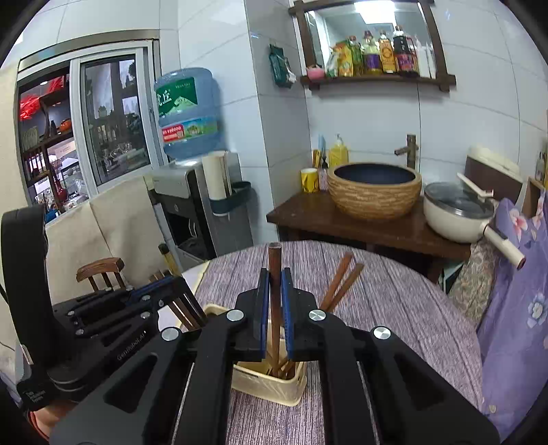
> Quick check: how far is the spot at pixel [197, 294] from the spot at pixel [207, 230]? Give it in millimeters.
394 millimeters
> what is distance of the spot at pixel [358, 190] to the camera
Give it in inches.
24.9 inches
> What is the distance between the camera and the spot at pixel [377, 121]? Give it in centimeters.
84.0 centimeters
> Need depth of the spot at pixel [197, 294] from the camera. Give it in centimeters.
48.5 centimeters
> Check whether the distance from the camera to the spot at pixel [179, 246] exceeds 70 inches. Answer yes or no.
no
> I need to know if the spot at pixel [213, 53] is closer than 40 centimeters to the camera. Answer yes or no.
no
